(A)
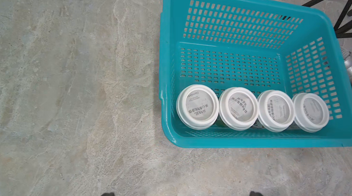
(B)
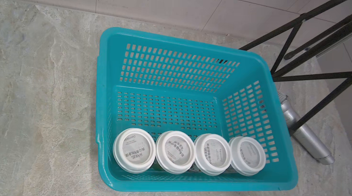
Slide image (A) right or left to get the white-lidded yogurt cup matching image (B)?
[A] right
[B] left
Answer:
[B] left
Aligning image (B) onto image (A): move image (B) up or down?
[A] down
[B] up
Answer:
[B] up
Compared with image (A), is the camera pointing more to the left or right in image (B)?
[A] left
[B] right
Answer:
[B] right
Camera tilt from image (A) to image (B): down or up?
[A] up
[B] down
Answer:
[A] up
